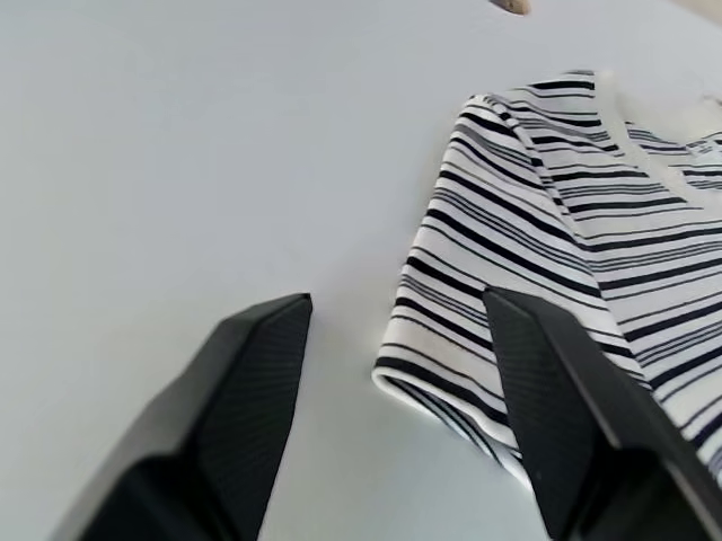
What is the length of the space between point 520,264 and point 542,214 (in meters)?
0.029

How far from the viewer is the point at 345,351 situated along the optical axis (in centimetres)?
10.5

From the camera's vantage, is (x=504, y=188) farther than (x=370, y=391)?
Yes

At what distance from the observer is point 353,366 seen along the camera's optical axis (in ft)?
0.340

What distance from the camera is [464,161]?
0.153 metres

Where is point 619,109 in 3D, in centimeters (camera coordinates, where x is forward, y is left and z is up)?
(21.0, -15.1, 11.0)

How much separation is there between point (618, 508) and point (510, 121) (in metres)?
0.170

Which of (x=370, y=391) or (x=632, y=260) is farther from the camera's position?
(x=632, y=260)

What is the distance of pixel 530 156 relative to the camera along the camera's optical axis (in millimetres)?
167

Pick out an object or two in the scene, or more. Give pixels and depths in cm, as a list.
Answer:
- sleeve hem [439, 383]: 10.3 cm

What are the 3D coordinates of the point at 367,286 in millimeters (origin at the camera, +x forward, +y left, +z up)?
(117, 3, 1)

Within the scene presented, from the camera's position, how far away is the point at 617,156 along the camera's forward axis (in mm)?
190

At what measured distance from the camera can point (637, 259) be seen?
0.523 feet

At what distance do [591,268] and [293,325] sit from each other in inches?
5.20

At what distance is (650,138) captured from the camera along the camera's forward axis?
20.8 centimetres

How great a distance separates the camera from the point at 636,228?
168mm

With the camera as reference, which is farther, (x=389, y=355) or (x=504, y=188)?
(x=504, y=188)
